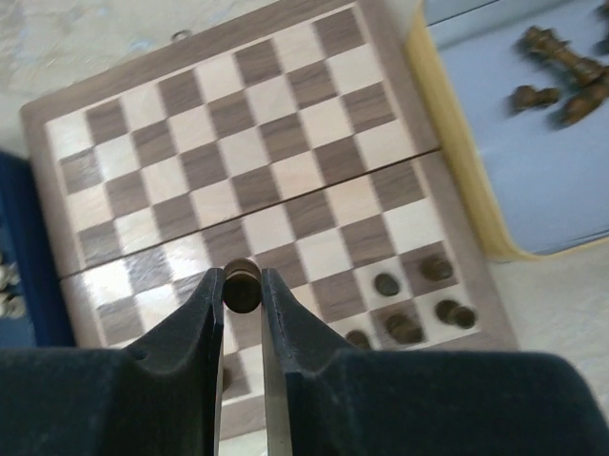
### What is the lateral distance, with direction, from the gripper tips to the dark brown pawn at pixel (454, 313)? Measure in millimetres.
122 mm right.

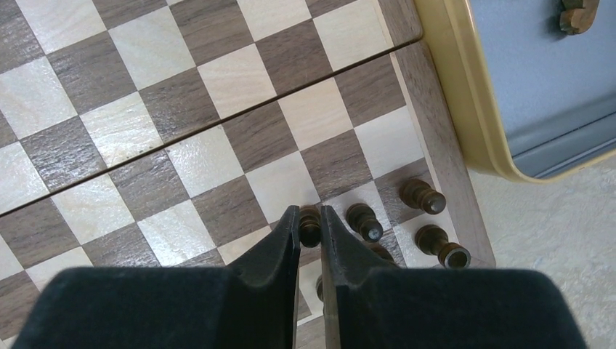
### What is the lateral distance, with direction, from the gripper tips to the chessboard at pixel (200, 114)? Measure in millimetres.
55 mm left.

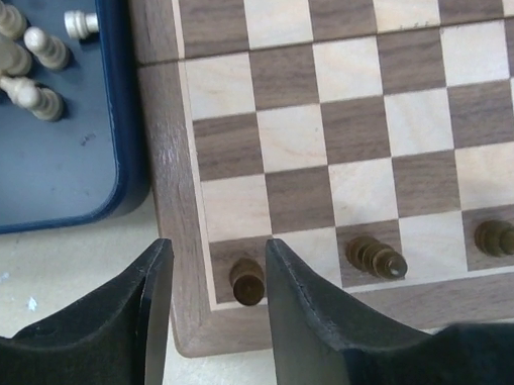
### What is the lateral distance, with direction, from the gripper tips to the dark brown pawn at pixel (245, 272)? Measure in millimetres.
12 mm right.

